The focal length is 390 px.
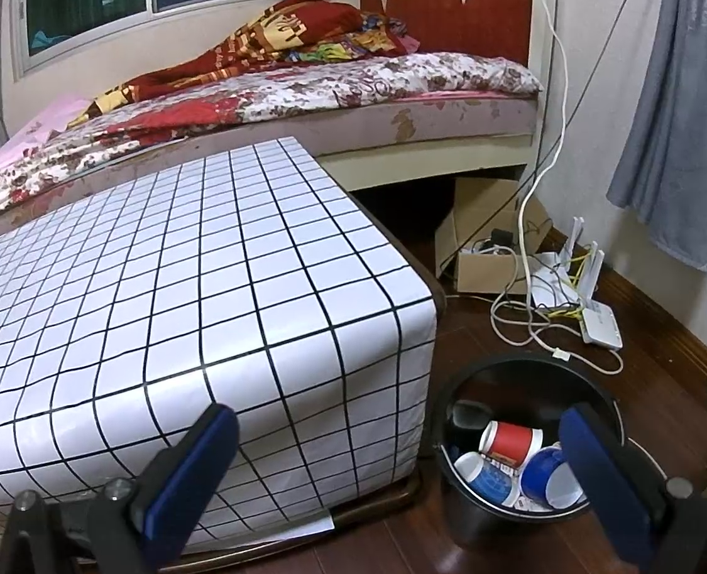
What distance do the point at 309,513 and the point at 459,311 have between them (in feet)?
2.09

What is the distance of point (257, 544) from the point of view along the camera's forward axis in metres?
0.43

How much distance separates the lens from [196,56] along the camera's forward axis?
5.614 feet

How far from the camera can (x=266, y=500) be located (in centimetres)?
34.6

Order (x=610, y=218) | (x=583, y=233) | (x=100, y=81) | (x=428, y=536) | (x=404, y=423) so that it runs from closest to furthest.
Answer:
(x=404, y=423), (x=428, y=536), (x=610, y=218), (x=583, y=233), (x=100, y=81)

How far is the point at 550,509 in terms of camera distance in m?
0.39

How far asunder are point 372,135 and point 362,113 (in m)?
0.06

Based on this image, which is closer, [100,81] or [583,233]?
[583,233]

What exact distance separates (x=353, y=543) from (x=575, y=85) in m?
1.17

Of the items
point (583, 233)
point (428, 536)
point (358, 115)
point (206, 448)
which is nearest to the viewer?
point (206, 448)

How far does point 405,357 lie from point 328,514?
1.014 ft

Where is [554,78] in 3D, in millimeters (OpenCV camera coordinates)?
(553, -602, 869)

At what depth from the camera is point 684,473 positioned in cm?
47.1

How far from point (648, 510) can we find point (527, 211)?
102.1cm

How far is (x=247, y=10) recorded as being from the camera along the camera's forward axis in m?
1.68

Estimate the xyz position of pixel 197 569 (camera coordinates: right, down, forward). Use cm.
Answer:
(-23.7, 39.6, 40.8)

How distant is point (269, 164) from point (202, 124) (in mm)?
250

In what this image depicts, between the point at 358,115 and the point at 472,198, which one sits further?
the point at 472,198

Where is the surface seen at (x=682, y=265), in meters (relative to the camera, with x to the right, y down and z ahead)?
(0.767, -0.057, 0.659)

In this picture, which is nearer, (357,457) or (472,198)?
(357,457)

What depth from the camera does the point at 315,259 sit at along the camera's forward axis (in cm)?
32.8

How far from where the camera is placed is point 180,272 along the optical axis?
338 millimetres

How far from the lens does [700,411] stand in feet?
1.86
